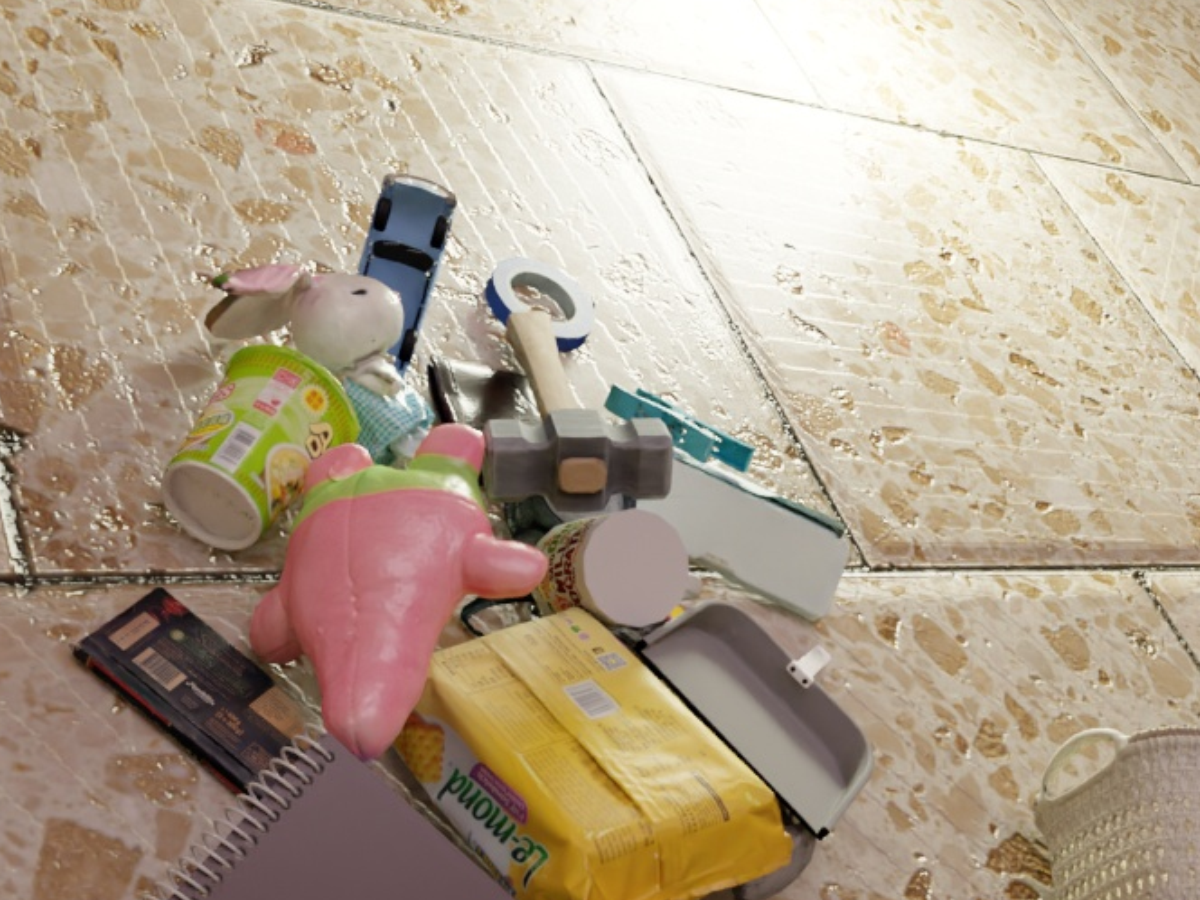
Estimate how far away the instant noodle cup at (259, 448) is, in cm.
105.0
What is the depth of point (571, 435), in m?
1.15
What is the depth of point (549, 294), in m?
1.35
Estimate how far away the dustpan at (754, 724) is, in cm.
112.3
